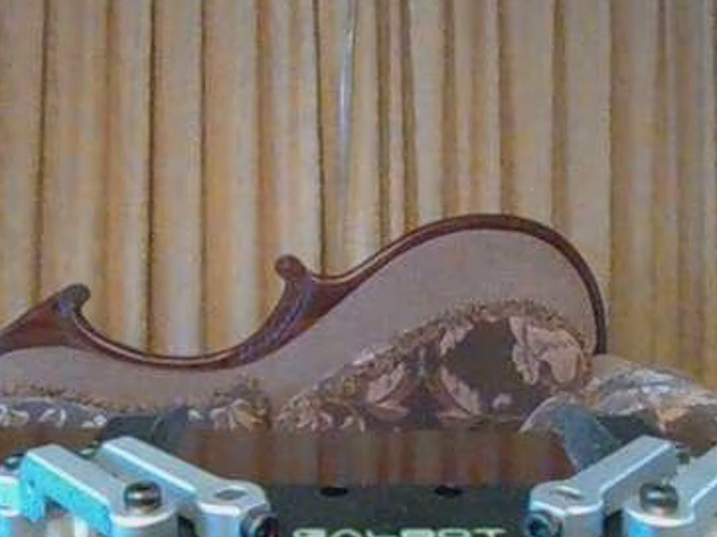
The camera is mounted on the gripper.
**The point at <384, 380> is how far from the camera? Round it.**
1.7 m

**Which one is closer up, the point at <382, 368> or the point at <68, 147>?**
the point at <382, 368>

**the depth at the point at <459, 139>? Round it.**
2.6 m

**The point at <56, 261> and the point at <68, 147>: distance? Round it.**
0.4 m

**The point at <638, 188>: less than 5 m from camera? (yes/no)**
yes

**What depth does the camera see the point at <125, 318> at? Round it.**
2.5 m

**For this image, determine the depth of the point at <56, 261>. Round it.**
2.5 m

